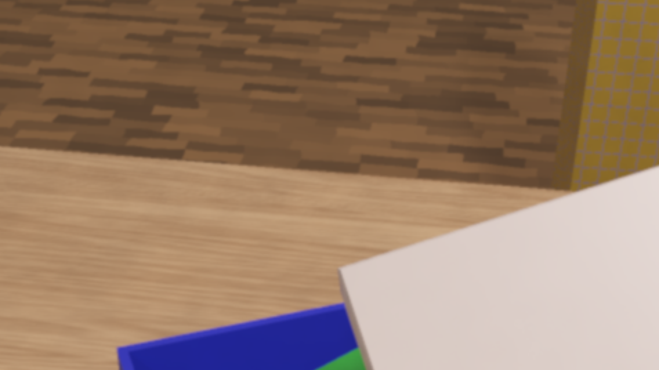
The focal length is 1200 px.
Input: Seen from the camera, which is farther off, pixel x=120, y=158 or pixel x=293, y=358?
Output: pixel x=120, y=158
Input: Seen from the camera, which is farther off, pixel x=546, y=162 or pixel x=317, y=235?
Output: pixel x=546, y=162
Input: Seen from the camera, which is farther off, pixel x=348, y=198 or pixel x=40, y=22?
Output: pixel x=40, y=22
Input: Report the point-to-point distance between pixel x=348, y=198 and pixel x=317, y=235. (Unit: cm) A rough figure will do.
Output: 5 centimetres
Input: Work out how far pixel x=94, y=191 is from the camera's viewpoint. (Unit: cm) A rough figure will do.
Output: 79 centimetres
